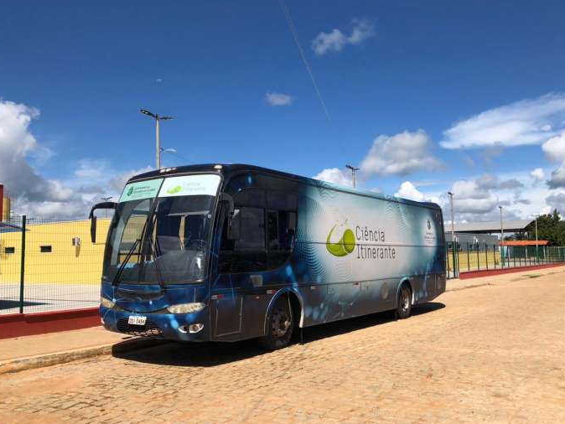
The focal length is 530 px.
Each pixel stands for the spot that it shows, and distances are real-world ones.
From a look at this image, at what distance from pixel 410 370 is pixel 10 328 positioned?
7.80 m

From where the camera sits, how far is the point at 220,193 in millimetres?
8448

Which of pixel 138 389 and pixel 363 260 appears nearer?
pixel 138 389

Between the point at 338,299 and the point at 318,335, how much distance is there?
956 mm

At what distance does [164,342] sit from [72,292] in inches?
349

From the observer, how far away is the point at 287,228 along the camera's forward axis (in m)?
10.00

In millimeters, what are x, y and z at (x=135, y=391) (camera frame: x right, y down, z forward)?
(-1855, 2267, 6727)

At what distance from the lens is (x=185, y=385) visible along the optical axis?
7.06 metres

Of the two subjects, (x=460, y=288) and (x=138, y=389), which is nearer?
(x=138, y=389)

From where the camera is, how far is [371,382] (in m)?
7.11

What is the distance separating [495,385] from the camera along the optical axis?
7.00 metres

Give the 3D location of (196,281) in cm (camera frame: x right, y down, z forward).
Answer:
(-129, 104, 804)

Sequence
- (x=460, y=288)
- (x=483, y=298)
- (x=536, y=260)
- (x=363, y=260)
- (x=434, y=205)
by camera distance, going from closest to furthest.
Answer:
(x=363, y=260) → (x=434, y=205) → (x=483, y=298) → (x=460, y=288) → (x=536, y=260)

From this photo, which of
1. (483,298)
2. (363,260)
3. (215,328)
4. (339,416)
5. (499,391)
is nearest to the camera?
(339,416)

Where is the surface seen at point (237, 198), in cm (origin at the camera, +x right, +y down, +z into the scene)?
(-74, -23, 884)

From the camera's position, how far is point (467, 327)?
1275 cm

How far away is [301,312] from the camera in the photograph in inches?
405

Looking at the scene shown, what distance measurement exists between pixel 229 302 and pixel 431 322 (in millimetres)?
7320

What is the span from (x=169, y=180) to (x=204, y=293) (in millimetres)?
2127

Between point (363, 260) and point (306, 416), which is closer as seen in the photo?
point (306, 416)

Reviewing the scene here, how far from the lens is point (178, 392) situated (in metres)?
6.68

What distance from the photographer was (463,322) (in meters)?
13.8

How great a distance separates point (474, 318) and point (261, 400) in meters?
9.85
